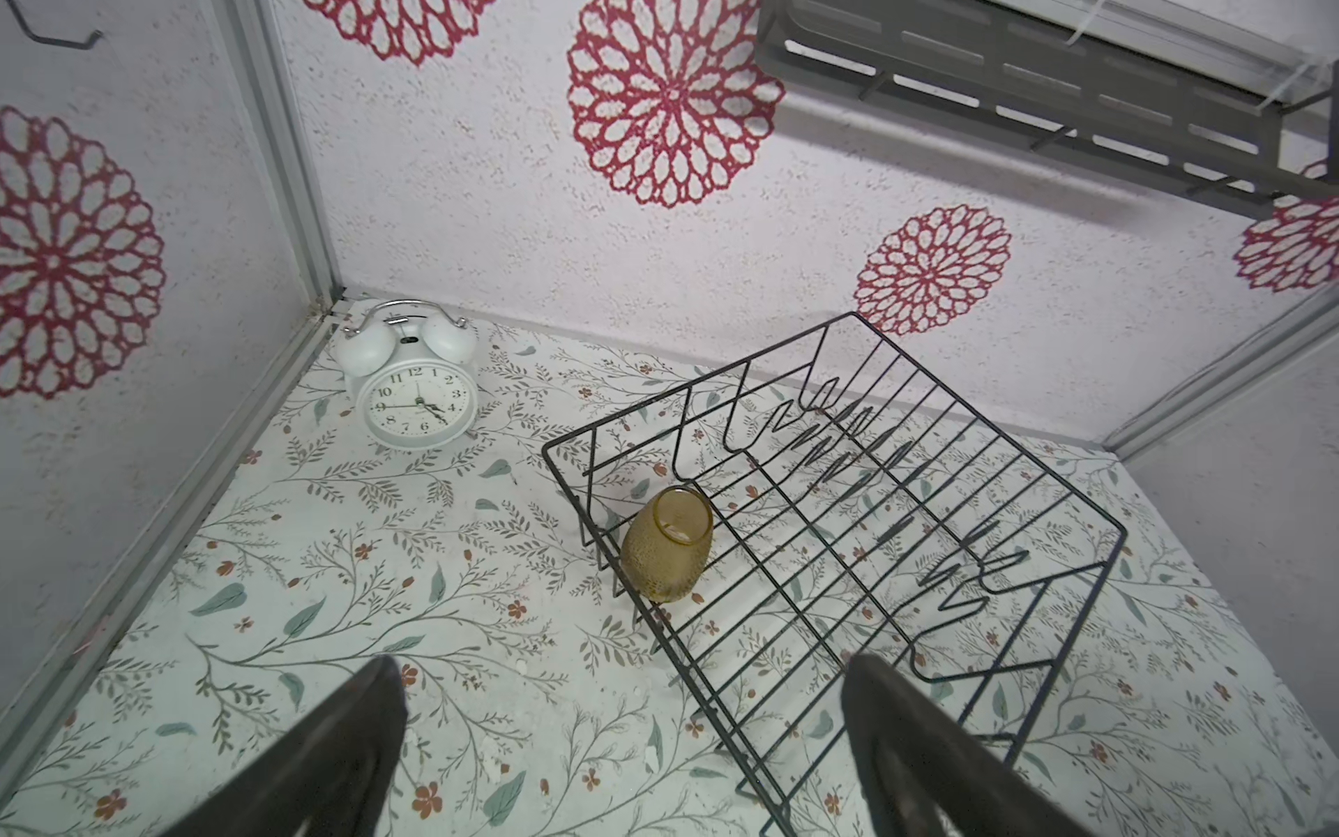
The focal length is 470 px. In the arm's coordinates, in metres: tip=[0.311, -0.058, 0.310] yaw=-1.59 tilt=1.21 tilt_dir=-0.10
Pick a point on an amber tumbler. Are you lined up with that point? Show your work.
Amber tumbler: at (667, 542)
Spot straight below the gripper: (540, 805)
Offset right in the picture ≈ 0.067 m
Offset up in the picture ≈ 0.140 m
Picture right, in the arm's axes = (cos(yaw), sin(yaw)) = (cos(-1.59), sin(-1.59)) = (-0.019, -1.000)
Picture up, in the arm's axes = (-sin(yaw), cos(yaw)) = (1.000, -0.019)
Move = offset right × picture right + offset up × picture up = 0.067 × (-0.019, -1.000) + 0.140 × (1.000, -0.019) = (0.139, -0.070) m
Goal = tip + move = (0.311, -0.058) + (0.139, -0.070) = (0.450, -0.128) m
Distance to move = √(0.139² + (-0.070)²) = 0.156 m
Lined up (within 0.02 m)? 0.156 ≥ 0.02, so no
